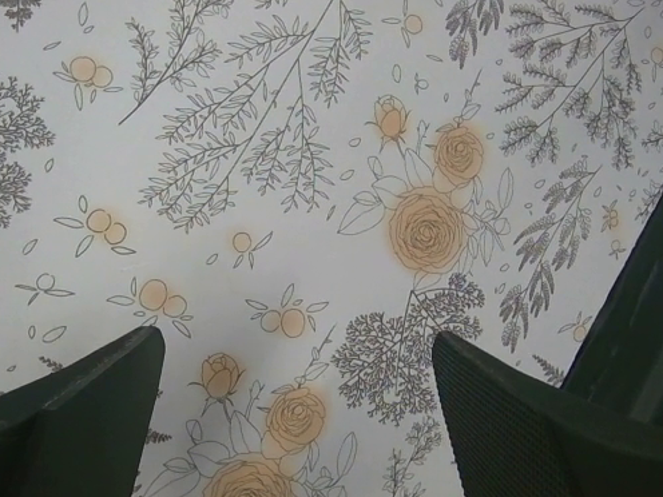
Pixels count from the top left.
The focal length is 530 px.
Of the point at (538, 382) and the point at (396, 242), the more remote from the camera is the point at (396, 242).
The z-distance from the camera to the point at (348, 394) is 0.237 m.
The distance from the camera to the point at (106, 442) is 0.106 m.
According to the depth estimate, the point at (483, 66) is 0.267 m from the camera.
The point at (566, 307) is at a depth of 0.279 m.
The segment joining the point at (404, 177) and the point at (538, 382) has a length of 0.157 m.
